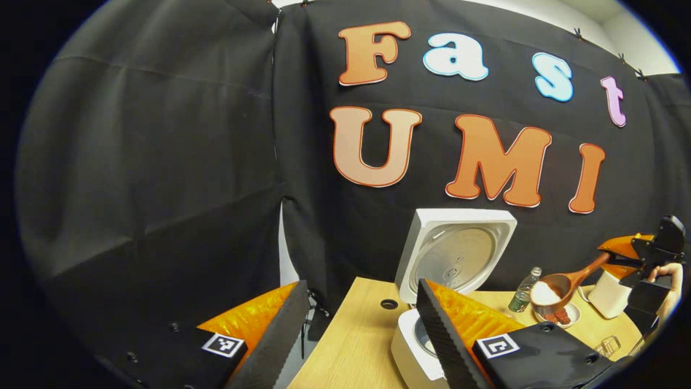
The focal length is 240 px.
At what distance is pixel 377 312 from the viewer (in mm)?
624

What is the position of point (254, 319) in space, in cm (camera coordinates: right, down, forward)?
(-4.8, 7.3, 9.7)

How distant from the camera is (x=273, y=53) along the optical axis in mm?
816

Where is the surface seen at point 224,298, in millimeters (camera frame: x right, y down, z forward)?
(-401, 389, 621)

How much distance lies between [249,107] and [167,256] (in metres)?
0.609

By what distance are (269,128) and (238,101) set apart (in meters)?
0.211

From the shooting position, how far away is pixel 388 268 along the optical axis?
88.1 cm

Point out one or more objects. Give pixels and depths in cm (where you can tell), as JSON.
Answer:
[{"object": "white rice cooker", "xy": [413, 362], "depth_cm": 29.4}, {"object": "bottle", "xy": [522, 287], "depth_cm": 46.8}, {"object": "wooden spoon", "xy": [557, 284]}]

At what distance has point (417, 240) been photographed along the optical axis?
14.16 inches

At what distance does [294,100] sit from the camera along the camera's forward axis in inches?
33.52

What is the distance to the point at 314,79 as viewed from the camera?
83.4 cm

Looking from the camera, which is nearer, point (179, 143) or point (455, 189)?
point (179, 143)

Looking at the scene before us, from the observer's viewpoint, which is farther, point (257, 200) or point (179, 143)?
point (257, 200)

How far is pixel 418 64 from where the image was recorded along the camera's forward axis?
66.6 cm

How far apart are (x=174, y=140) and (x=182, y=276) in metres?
0.393

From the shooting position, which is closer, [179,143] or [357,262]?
[179,143]

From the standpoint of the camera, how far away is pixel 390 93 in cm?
72.3

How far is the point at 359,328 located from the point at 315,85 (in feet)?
3.216
